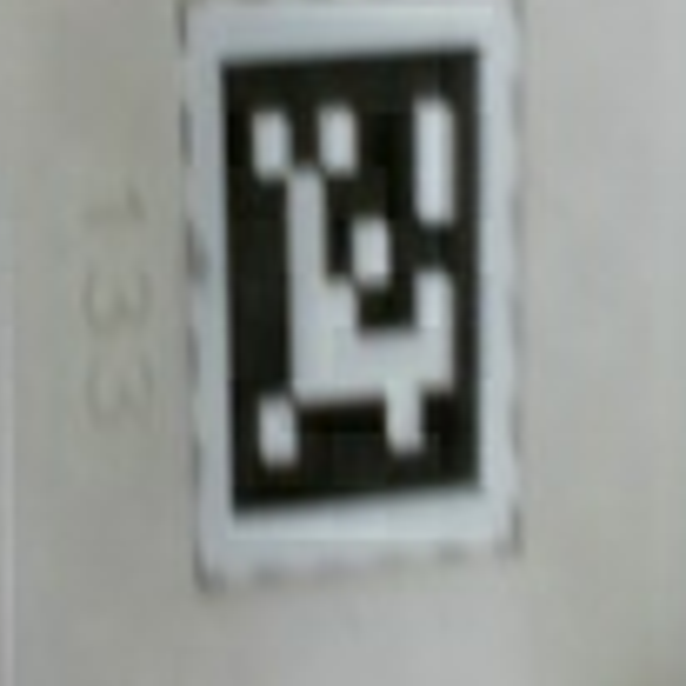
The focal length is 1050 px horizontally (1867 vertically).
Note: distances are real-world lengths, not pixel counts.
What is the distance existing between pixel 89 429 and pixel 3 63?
0.65 inches

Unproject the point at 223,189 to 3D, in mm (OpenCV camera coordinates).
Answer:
(-9, -6, 78)

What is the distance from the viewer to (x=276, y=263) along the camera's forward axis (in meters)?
0.080

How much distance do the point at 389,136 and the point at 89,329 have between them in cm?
2.4

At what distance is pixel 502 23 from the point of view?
8.0 centimetres

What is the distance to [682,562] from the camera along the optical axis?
0.291 ft

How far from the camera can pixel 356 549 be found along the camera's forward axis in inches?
3.30

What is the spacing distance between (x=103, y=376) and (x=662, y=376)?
44 mm

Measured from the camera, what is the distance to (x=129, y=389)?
7.9 cm

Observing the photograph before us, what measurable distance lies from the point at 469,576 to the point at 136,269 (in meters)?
0.030

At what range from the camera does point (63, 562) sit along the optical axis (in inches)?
3.13

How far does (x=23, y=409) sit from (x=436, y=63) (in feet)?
0.113

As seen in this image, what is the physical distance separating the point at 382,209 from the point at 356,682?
0.022m

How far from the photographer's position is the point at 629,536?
8.8cm

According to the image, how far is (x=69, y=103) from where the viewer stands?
0.075 metres

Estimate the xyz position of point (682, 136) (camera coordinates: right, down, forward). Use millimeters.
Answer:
(27, -9, 84)

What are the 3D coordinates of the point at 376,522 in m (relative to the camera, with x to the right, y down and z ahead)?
(0.003, 0.008, 0.084)

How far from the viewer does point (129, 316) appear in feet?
0.256
